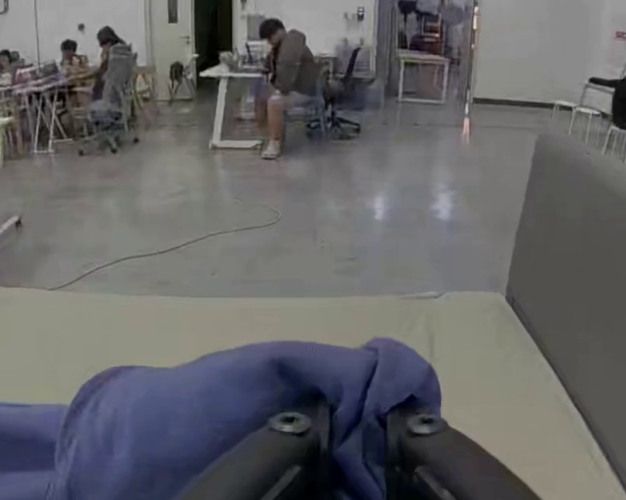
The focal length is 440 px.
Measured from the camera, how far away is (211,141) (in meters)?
4.09

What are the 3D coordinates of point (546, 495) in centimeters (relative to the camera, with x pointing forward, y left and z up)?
(64.1, -40.3, -45.4)

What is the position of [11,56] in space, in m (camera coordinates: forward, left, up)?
(5.119, 4.528, 2.686)

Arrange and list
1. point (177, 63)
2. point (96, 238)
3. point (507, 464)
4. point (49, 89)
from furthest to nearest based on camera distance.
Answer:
point (177, 63) → point (49, 89) → point (96, 238) → point (507, 464)

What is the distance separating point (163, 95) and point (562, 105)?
6620mm

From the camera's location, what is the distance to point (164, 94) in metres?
6.30

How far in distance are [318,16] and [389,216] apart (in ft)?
14.47

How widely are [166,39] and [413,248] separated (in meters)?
5.47

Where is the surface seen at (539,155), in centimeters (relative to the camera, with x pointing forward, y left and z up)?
(95.0, -54.5, 22.1)

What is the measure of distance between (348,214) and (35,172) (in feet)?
9.90

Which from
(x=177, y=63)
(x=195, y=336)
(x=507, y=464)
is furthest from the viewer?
(x=177, y=63)

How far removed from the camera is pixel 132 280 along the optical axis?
214.9cm

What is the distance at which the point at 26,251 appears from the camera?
2.37m

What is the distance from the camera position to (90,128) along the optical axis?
4.53 metres

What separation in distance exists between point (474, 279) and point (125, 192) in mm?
2586

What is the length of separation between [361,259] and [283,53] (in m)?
2.24

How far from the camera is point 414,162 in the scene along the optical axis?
12.763 ft

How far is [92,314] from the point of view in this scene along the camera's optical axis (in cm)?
113.1

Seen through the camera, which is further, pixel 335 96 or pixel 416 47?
pixel 416 47

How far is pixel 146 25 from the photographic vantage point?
5765mm

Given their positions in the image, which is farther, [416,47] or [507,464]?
[416,47]

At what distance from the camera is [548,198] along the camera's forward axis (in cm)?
92.0

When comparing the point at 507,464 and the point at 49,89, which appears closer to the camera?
the point at 507,464
